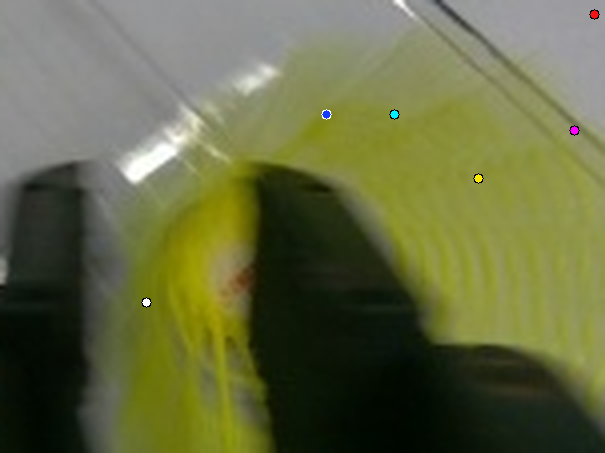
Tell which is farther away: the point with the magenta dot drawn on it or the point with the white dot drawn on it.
the point with the magenta dot drawn on it
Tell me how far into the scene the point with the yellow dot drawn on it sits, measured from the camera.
~19.5 cm
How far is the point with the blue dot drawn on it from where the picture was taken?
~19.5 cm
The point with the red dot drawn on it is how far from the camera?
~21.5 cm
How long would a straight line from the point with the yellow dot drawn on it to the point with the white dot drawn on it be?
~7.5 cm
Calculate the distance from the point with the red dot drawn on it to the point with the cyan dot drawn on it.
~5.3 cm
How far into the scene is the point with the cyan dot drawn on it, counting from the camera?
~19.8 cm
